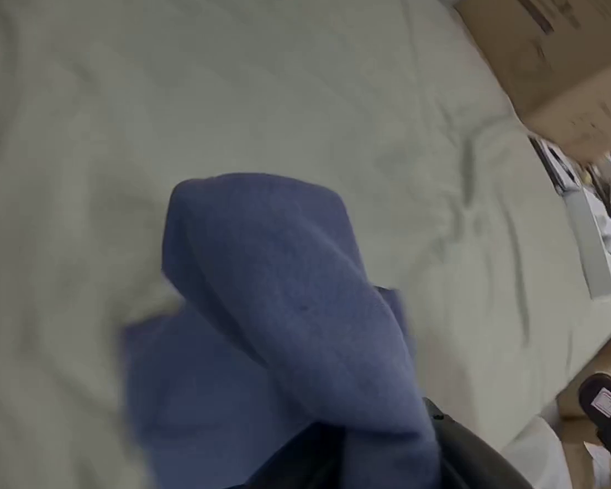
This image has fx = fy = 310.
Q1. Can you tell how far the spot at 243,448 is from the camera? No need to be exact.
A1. 7 inches

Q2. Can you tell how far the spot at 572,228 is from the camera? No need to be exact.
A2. 21 inches

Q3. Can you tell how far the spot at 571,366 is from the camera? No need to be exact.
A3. 15 inches

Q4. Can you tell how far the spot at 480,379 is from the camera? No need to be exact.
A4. 11 inches

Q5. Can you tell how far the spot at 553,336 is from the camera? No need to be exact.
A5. 15 inches

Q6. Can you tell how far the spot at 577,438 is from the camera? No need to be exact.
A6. 27 inches

